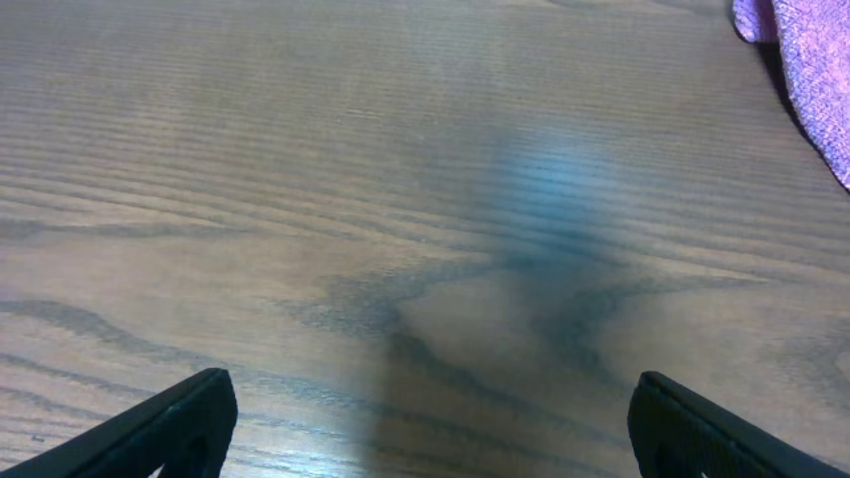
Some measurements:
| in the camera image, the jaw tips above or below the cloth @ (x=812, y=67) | below |
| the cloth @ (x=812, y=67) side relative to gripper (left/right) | right |
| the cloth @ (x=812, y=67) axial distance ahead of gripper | 19.6 centimeters |
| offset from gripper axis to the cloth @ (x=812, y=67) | right by 22.2 centimeters, up by 5.3 centimeters |
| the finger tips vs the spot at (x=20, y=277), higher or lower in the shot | lower |
